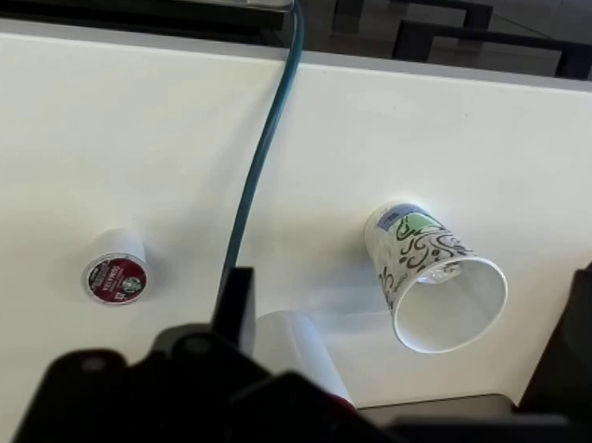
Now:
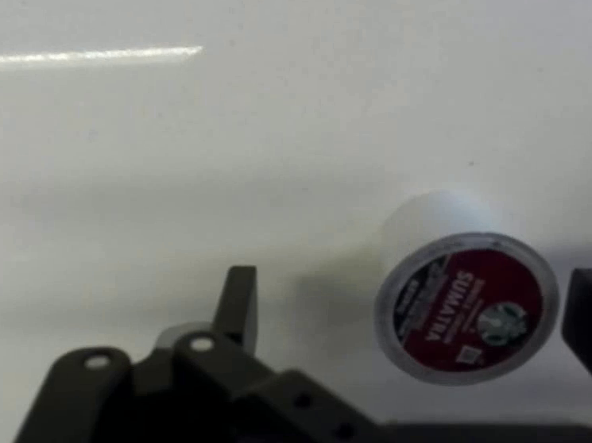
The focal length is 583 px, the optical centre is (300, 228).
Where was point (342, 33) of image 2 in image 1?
[79, 172]
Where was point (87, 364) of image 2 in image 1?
on the gripper
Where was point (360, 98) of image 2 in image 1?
[87, 197]
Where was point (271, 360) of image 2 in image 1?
[44, 304]
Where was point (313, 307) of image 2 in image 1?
[66, 281]
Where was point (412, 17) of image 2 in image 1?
[109, 169]
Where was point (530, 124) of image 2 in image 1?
[160, 212]
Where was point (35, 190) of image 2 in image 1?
out of view
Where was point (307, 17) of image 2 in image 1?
[64, 165]
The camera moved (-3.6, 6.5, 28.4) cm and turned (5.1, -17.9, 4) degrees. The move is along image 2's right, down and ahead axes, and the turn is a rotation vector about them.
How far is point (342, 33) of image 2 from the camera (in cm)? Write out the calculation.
Same point in image 1: (79, 172)
Lens distortion: small
Corrected for the turn = (79, 172) rotated by (-5.1, 17.9, -4) degrees = (270, 235)
Shift in y = 235 - 33 = 202 px
Pixels from centre = 235 - 228 = 7 px
Depth = (focal length × move down - pixels from centre × move ahead) / shift = (583 × 6.5 - 7 × 28.4) / 202 = (3789.5 - 198.8) / 202 = 3590.7 / 202 = 17.8 cm
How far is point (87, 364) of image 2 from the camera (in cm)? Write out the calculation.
Same point in image 1: it moves with the camera, so can't triangulate
Depth ≈ 10.5 cm
